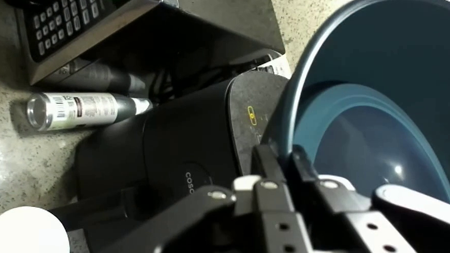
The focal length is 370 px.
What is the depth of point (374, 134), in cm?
25.8
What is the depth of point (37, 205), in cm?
50.9
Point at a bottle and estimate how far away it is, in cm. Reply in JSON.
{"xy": [83, 110], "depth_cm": 54.7}
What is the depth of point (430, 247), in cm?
11.2
